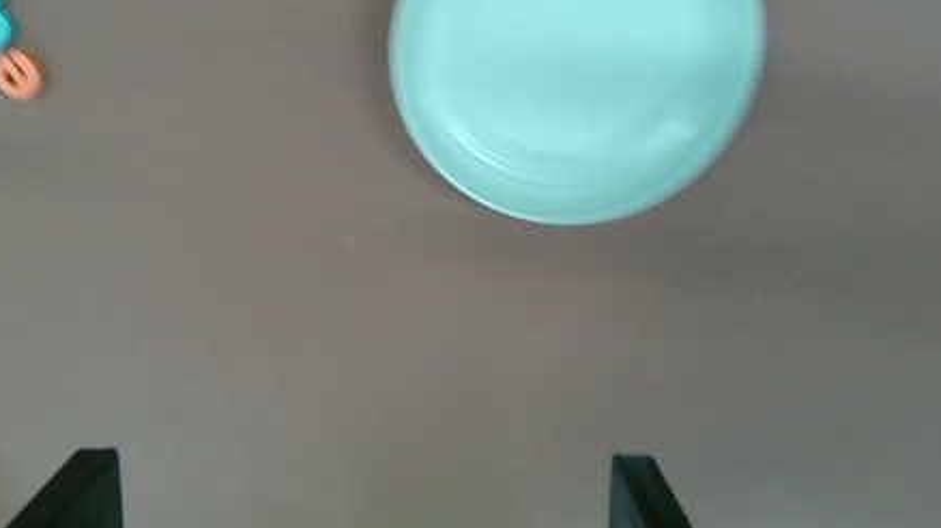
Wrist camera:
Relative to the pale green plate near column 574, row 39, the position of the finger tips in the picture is lower.
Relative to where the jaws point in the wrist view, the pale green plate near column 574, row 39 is 0.10 m up.
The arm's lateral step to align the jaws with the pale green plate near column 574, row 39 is 0.10 m to the right.
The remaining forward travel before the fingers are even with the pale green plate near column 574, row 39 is 0.32 m.
